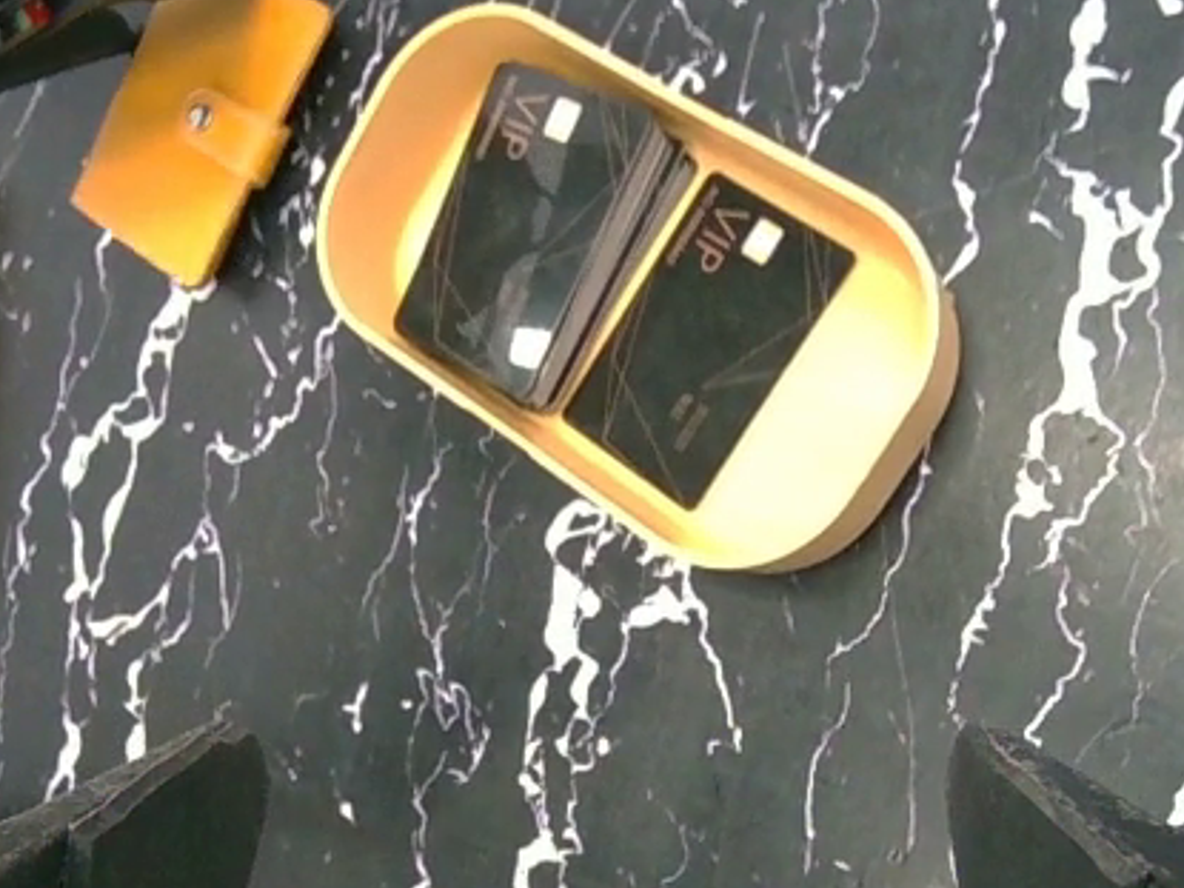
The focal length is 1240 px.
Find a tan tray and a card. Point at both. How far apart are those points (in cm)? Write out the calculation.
Tan tray: at (823, 458), depth ~ 34.1 cm
Card: at (731, 301), depth ~ 35.3 cm
Offset in the image plane ~ 5.2 cm
Depth offset = 35.3 - 34.1 = 1.2 cm
Total distance = sqrt(offset in the image plane**2 + depth offset**2) = sqrt(5.2**2 + 1.2**2) = 5.3 cm
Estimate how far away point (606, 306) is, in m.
0.362
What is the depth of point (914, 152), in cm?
34.0
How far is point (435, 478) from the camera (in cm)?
40.1
